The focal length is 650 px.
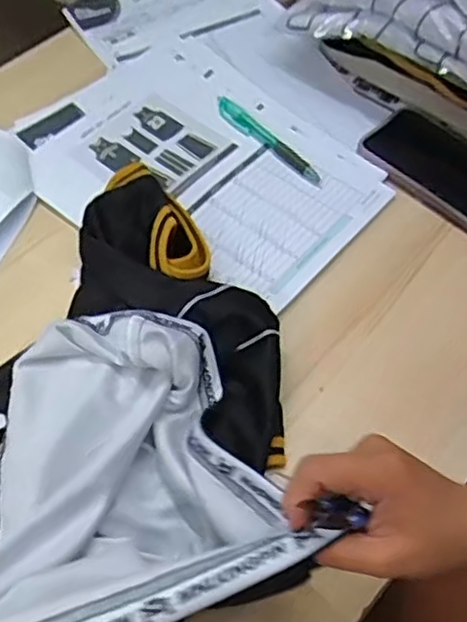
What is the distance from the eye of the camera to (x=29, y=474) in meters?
0.413

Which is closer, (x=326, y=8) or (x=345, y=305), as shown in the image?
(x=345, y=305)

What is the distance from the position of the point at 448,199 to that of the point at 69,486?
42.7 cm

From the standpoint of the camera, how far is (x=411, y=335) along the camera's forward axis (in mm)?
531

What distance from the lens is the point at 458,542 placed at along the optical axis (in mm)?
320

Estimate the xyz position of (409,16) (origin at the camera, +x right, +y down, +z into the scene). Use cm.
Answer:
(15.1, -24.6, 59.6)

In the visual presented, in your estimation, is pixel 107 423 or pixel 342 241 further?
pixel 342 241

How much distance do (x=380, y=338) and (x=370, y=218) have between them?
124 millimetres

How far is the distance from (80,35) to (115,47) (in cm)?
4.1

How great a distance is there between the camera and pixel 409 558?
308 mm

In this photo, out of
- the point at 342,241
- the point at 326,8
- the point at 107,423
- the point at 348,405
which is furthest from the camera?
the point at 326,8

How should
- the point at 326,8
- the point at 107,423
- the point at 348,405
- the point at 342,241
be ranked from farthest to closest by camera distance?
the point at 326,8 → the point at 342,241 → the point at 348,405 → the point at 107,423

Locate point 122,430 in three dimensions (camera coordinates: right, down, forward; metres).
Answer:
(-0.075, 0.082, 0.435)

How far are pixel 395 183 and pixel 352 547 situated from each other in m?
0.398

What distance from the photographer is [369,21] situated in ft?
2.042

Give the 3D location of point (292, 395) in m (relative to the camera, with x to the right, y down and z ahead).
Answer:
(0.046, 0.066, 0.494)

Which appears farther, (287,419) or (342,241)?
(342,241)

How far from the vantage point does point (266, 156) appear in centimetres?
63.4

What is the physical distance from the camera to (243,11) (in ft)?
2.522

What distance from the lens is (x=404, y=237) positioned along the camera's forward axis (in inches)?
23.25

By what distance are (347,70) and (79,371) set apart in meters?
0.437

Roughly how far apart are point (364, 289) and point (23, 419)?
291 millimetres

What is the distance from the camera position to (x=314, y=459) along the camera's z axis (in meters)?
0.310
